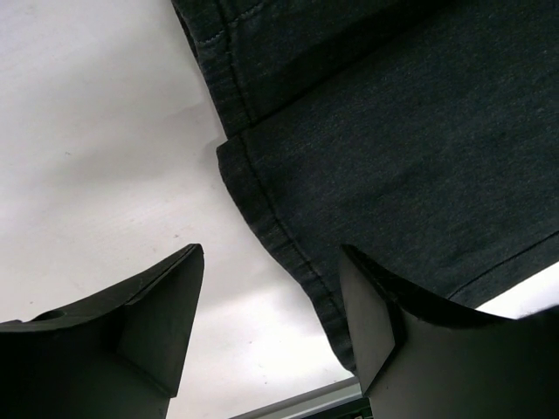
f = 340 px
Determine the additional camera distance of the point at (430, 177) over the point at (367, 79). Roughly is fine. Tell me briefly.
Around 3 centimetres, I think.
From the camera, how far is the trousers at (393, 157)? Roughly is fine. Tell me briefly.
Depth: 18 centimetres.
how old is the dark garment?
Can't tell its age from a photo.
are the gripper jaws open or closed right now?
open
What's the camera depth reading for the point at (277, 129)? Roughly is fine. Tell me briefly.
17 centimetres, roughly.
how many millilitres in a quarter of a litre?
A quarter of a litre is 250 millilitres.
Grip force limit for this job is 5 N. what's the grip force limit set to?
5 N
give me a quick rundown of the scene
A dark denim-like garment with stitched hems is lying on a pale, whitish surface. Two black gripper fingers come in from the bottom left and bottom right. There's a strip of surface edge visible at the bottom.
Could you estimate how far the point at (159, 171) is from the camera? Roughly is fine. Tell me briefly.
Roughly 18 centimetres from the viewpoint.
